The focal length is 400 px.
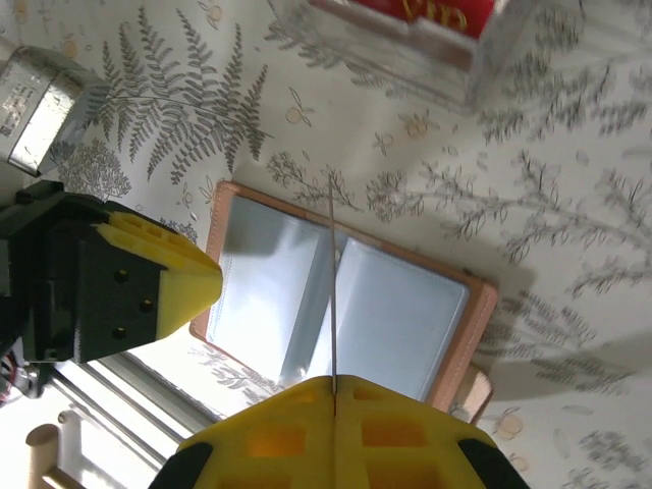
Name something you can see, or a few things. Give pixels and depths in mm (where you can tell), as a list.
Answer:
- card holder (408,326): 190 mm
- clear box (408,56)
- credit cards (333,285)

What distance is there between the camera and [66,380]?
347 millimetres

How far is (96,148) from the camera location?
273 millimetres

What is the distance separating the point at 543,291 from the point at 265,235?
0.448 ft

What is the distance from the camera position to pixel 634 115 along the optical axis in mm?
148

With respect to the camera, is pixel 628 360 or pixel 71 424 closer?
pixel 628 360

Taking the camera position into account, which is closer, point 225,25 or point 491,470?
point 491,470

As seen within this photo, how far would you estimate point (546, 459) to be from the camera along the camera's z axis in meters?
0.184

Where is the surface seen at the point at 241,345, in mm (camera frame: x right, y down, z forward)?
(-52, 61, 238)

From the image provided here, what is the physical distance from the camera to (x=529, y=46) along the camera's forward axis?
157 millimetres

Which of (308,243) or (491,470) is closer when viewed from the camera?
(491,470)

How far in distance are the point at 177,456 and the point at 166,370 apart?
0.249m

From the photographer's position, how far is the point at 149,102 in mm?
246

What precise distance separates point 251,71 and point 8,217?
0.428ft

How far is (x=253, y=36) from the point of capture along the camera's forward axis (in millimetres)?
208

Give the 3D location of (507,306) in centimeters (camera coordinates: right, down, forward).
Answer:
(8.1, 2.8, 17.9)

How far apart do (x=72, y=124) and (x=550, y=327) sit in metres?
0.215

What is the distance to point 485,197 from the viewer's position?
17.4 centimetres
